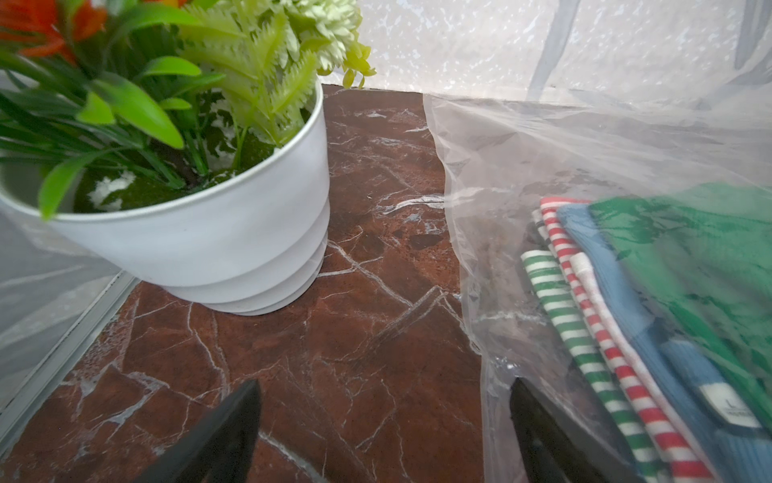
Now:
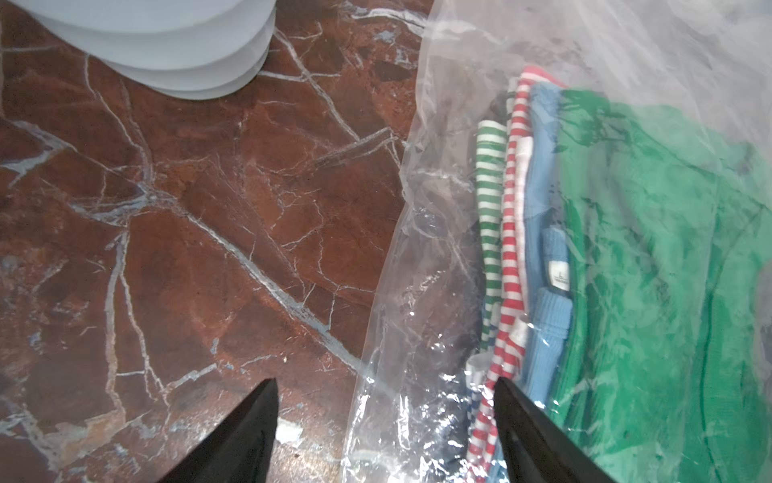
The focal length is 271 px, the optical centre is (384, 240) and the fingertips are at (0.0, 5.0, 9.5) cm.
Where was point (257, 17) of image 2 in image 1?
[317, 238]
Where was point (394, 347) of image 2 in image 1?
out of view
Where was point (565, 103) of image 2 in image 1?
[600, 214]
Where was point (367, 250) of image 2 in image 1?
[454, 429]
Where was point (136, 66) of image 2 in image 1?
[226, 301]
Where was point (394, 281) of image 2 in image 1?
[502, 468]
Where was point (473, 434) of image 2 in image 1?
out of view
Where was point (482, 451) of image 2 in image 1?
out of view
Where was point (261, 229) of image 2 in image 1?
[332, 430]
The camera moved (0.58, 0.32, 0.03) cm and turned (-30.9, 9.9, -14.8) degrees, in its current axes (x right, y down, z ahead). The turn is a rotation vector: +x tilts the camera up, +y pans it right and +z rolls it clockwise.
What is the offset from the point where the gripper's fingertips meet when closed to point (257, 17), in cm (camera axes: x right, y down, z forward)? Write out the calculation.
In image 1: (317, 238)
Lens distortion: small, but non-square pixels can throw off triangulation
Estimated depth ≈ 12.9 cm
Right of the camera ≈ -6.0 cm
Down from the camera ≈ -9.9 cm
From the fingertips = (right, down, depth) - fingertips = (-6.0, -9.9, 12.9) - (0.0, 5.0, 9.5) = (-6.0, -14.9, 3.4) cm
If I closed now, would that point be between the fingertips? no
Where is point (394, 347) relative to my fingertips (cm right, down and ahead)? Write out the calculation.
In image 1: out of view, so can't triangulate
Estimated depth ≈ 17.8 cm
Right of the camera ≈ 0.7 cm
Down from the camera ≈ 6.6 cm
From the fingertips = (right, down, depth) - fingertips = (0.7, 6.6, 17.8) - (0.0, 5.0, 9.5) = (0.7, 1.6, 8.3) cm
If I closed now, would that point be between the fingertips? no
